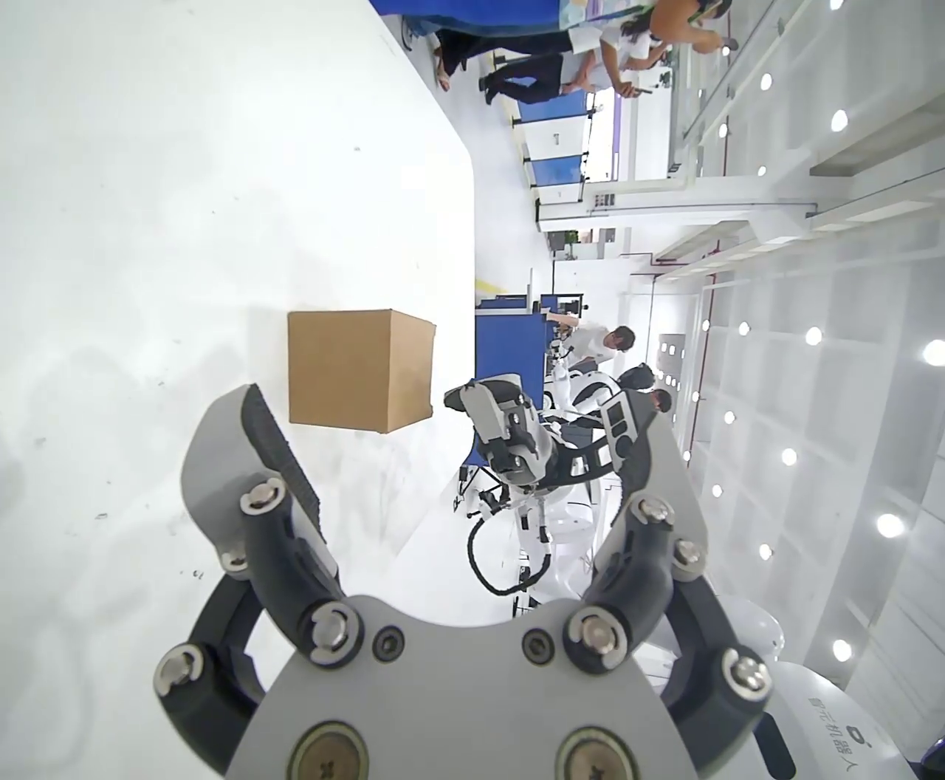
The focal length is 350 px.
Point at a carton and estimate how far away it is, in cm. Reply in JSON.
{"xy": [358, 370], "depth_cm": 23.7}
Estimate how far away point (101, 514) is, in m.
0.144
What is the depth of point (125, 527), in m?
0.153
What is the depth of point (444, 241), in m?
0.552
